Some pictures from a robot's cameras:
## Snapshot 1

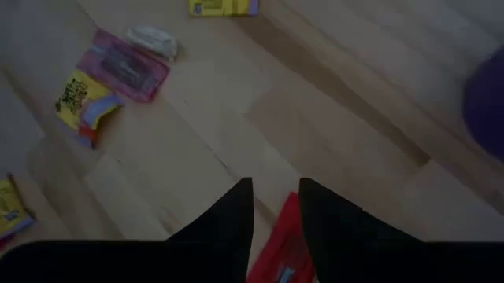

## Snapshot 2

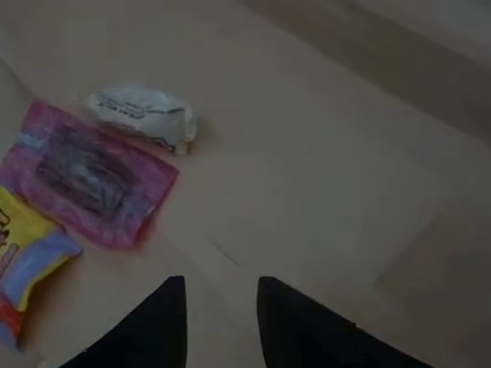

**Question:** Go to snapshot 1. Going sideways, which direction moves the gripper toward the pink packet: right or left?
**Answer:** left

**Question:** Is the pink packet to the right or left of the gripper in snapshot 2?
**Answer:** left

